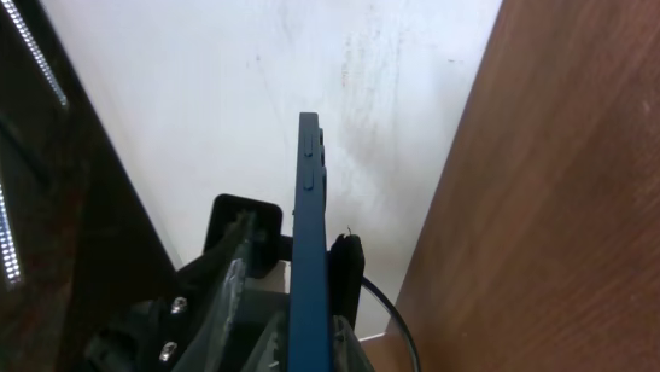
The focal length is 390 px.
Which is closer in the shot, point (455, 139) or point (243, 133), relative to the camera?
point (243, 133)

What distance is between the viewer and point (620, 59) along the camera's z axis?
26.7 centimetres

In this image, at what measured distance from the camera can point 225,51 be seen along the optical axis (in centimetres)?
33.6

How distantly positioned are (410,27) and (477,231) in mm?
249

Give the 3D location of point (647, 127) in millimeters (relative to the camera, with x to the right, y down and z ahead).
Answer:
(204, -38, 256)

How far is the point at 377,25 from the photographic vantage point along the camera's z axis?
355mm

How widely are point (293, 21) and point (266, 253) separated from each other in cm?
20.5

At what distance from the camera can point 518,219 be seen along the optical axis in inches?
15.52

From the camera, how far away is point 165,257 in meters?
0.527

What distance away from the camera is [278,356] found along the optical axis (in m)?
0.070

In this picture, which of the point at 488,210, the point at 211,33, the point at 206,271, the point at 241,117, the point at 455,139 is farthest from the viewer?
the point at 455,139

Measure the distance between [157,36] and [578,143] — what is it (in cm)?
34.5

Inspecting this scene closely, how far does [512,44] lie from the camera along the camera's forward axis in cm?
36.4

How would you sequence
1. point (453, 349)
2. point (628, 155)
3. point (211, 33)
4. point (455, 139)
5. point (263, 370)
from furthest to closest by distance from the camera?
point (453, 349) > point (455, 139) > point (211, 33) > point (628, 155) > point (263, 370)

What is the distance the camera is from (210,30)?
0.320m

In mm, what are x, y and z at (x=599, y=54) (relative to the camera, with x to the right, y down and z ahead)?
(191, -93, 281)

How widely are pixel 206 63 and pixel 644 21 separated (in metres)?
0.316

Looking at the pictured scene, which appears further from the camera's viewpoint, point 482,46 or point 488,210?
point 488,210

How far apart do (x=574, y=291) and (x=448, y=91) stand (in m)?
0.230

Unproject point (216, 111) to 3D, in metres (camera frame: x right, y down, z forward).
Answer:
(-0.110, -0.072, 0.377)

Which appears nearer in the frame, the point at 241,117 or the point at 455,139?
the point at 241,117

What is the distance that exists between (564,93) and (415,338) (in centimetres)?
55.1

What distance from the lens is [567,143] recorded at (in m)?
0.320
